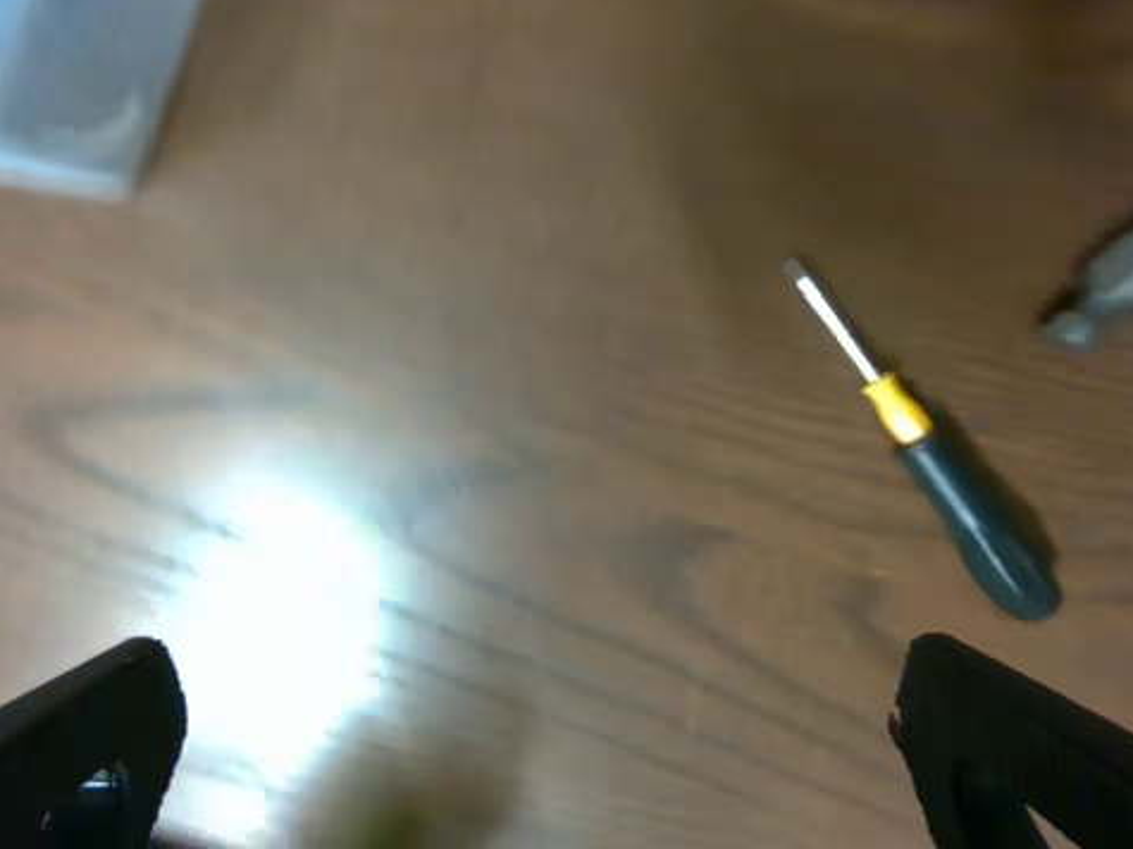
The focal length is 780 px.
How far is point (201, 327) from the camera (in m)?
0.285
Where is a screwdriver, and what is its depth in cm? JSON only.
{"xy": [986, 525], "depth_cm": 25.9}
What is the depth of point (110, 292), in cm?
28.6
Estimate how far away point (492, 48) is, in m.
0.268
